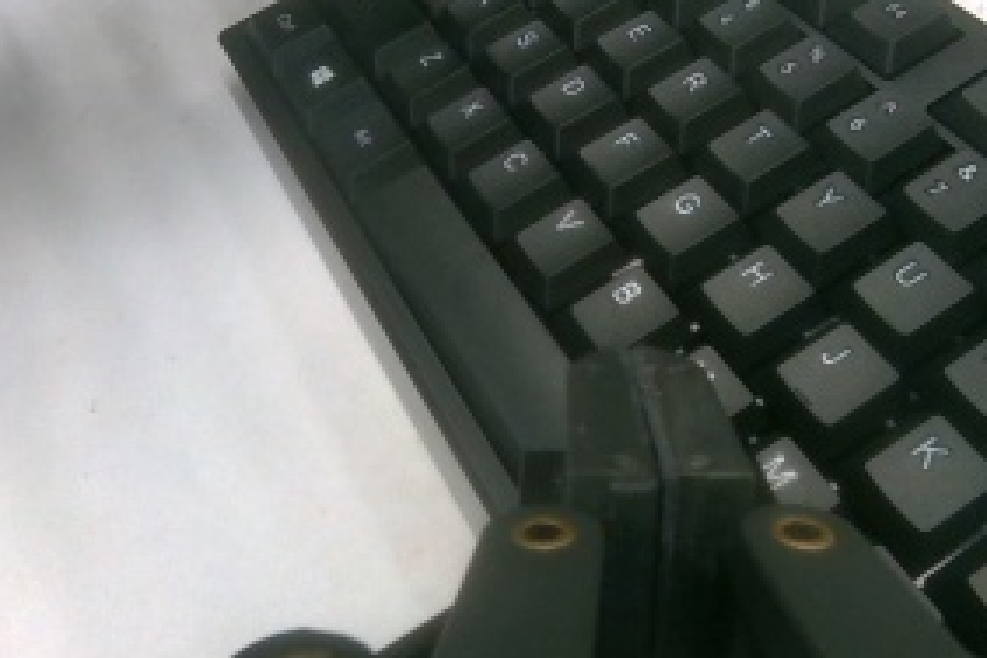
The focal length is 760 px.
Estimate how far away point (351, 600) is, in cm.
12.8
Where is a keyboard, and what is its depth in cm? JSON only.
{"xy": [694, 148], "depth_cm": 14.1}
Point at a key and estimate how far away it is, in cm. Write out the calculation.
Position in the image: (761, 309)
Edges: (709, 338), (797, 275)
Size in pixels = √((797 - 709)² + (338 - 275)²) = 108 px
Physical size ≈ 1.7 cm
Distance = focal length · physical size / size in pixels = 760 · 1.7 / 108 = 12.0 cm
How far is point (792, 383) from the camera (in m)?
0.113
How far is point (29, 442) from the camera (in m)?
0.152
